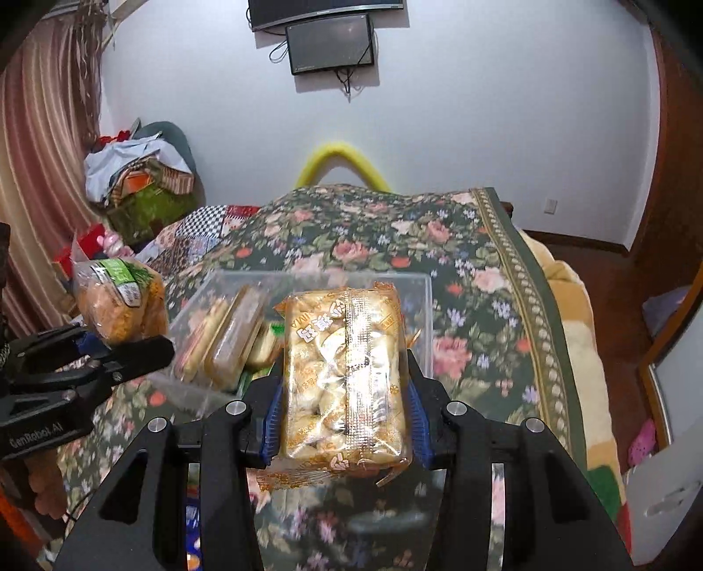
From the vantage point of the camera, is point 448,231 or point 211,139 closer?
point 448,231

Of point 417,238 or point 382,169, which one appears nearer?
point 417,238

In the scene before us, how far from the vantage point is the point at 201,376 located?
217mm

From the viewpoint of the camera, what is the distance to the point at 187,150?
128.0cm

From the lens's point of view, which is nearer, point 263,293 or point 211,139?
point 263,293

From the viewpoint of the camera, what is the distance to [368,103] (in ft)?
3.59

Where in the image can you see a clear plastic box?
(418, 286)

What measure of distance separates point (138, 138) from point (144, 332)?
1.92 m

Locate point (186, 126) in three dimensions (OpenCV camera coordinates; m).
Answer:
(-0.971, -1.016, 1.236)

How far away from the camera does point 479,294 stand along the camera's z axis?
1.050 ft

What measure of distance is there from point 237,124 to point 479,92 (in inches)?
50.85

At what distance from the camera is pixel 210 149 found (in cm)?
134.1

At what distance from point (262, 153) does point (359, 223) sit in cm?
117.2

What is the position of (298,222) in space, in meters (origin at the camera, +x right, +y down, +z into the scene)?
(-0.084, -0.127, 0.485)

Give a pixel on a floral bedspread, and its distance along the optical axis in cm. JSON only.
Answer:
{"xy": [462, 264], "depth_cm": 37.1}

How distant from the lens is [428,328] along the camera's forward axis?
20.5 cm

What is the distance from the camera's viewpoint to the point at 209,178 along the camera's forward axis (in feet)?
4.83

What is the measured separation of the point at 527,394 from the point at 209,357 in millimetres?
292

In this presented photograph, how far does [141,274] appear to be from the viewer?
11.4cm
